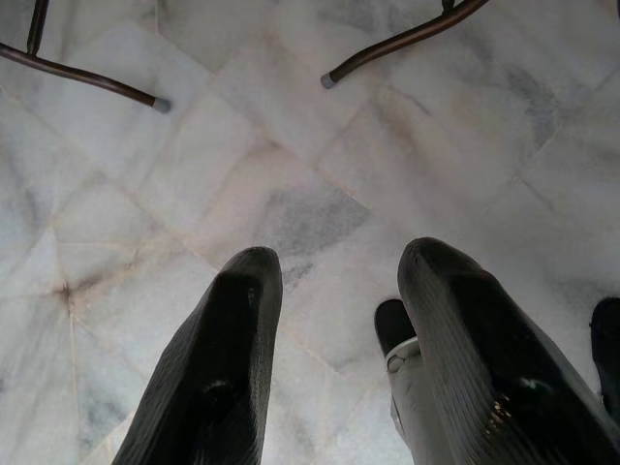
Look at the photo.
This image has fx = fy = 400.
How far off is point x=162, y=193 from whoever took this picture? 77.0 centimetres
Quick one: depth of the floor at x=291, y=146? 73.9 centimetres
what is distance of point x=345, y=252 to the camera 68.9 centimetres
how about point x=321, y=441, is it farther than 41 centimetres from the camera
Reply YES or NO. YES
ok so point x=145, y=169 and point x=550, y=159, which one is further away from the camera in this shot Point x=145, y=169
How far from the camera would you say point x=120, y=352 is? 72.9 centimetres
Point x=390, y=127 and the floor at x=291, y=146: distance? 18.8 centimetres
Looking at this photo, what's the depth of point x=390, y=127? 71.5 centimetres
